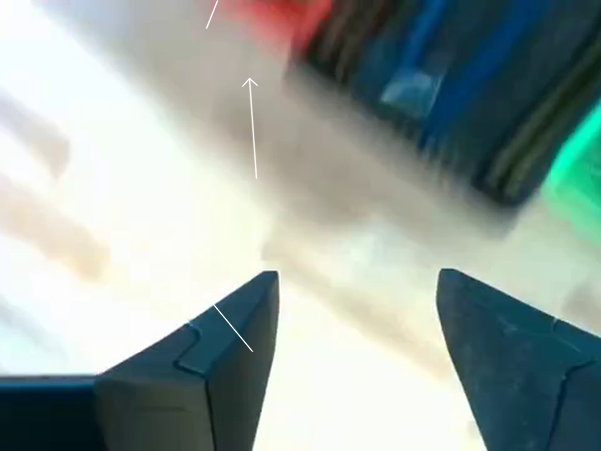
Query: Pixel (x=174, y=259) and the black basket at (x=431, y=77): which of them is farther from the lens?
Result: pixel (x=174, y=259)
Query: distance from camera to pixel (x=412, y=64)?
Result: about 0.19 meters
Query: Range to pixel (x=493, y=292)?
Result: about 0.09 meters
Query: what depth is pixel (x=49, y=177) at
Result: about 0.26 meters
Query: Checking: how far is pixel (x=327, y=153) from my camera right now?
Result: about 0.22 meters
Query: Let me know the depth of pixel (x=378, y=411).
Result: about 0.24 meters
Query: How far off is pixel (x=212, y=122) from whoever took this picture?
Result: about 0.23 meters
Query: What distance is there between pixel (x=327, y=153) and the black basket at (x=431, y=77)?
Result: about 0.06 meters
